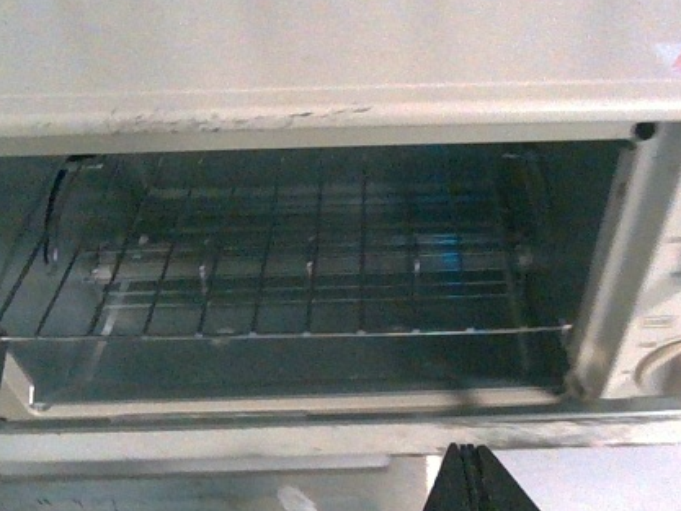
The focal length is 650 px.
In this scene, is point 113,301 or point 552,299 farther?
point 113,301

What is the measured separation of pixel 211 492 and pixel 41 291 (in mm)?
218

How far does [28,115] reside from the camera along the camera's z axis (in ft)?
0.671

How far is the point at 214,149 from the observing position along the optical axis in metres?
0.205

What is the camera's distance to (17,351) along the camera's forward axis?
0.301m

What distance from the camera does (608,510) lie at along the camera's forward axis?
0.303 m

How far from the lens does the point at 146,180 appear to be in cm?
43.9

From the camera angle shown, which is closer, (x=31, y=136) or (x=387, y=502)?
(x=387, y=502)

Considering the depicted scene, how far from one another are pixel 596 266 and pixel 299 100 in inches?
5.19

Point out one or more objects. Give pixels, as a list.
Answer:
- wire rack (291,265)
- flat silver handle (520,431)

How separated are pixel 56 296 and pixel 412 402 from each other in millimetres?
189

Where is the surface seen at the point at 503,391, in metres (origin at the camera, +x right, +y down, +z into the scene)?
(0.077, 0.064, 0.300)

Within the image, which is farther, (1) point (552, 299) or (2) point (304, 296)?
(2) point (304, 296)

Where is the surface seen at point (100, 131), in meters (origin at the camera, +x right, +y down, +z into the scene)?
(-0.071, -0.036, 0.202)

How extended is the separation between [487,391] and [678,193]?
134mm

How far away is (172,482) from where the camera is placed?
157 millimetres

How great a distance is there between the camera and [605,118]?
0.632ft

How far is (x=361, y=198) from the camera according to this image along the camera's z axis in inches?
16.81
